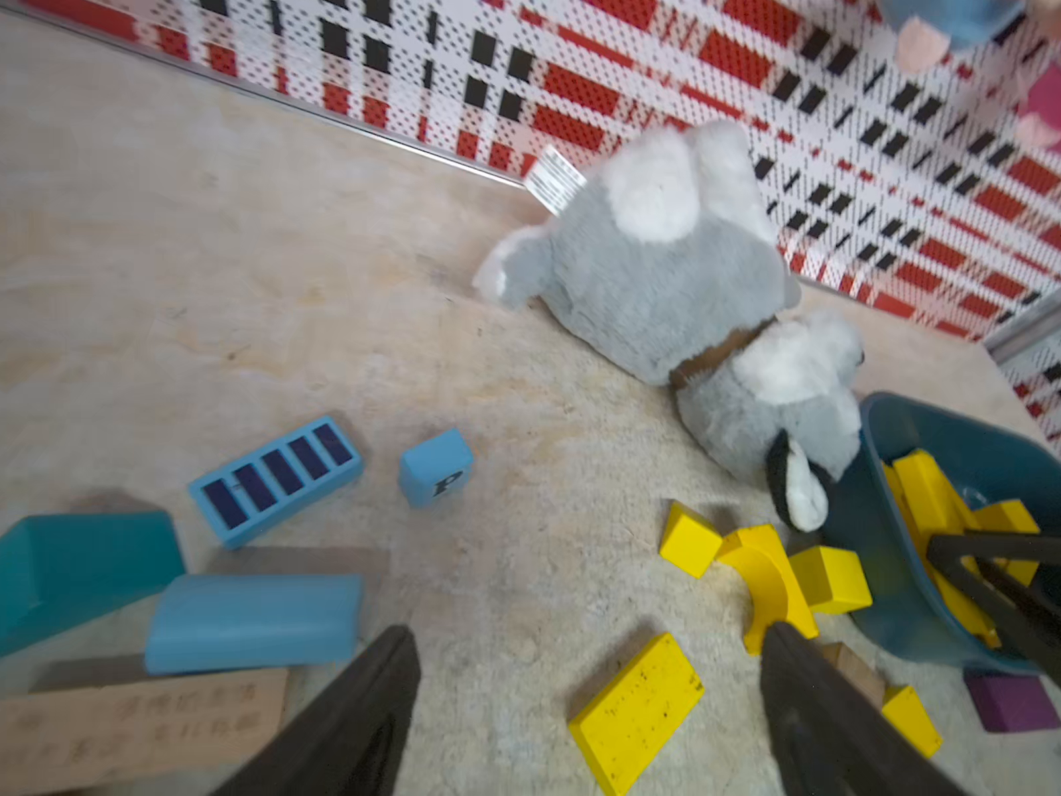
The teal block at (69, 568) stays where it is. Does the yellow block at (630, 720) need to be moved left or right to reach it?
[a] right
[b] left
-> b
Hey, quick question: would the yellow brick at (692, 542) be narrow enough for the gripper if the fingers open to 4.3 cm?
[a] No
[b] Yes
-> b
is the yellow brick at (692, 542) farther from the camera than the teal block at (69, 568) or closer? choose one please
[a] closer
[b] farther
-> b
In this photo, which way must the yellow block at (630, 720) travel vertically to reach the blue bin at (993, 462): up or down?
[a] down
[b] up
-> b
